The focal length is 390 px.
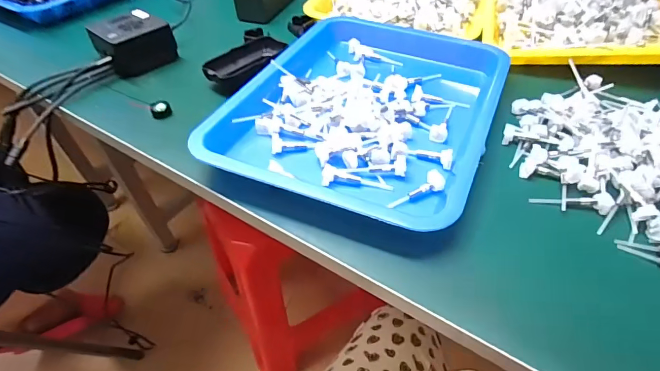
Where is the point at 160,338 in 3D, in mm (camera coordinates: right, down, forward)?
(-521, 478, 1260)

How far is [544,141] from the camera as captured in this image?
0.389 meters

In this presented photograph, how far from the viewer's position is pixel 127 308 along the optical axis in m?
1.261

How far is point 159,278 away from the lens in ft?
4.207

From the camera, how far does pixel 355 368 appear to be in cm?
48.5

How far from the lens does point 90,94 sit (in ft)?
1.679

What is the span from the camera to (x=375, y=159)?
1.254ft

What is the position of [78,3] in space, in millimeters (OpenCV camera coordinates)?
(-396, -289, 672)

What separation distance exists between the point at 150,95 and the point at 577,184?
0.511 metres

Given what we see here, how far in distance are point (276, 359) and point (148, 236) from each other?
24.26 inches

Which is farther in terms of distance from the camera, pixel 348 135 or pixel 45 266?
pixel 45 266

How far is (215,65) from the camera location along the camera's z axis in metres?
0.514

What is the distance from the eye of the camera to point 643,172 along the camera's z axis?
0.353m

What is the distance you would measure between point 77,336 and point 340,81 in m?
0.979

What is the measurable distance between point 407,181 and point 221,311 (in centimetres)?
91.7

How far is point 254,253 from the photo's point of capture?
690mm

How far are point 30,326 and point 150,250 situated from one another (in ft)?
1.259

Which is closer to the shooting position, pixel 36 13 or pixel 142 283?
pixel 36 13

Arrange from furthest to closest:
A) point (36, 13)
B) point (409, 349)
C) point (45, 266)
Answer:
point (45, 266), point (36, 13), point (409, 349)

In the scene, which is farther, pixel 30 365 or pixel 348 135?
pixel 30 365

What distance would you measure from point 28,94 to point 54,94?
0.051 m

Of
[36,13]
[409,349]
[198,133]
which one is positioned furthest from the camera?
[36,13]

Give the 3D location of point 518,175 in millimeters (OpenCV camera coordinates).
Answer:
(187, -10, 372)
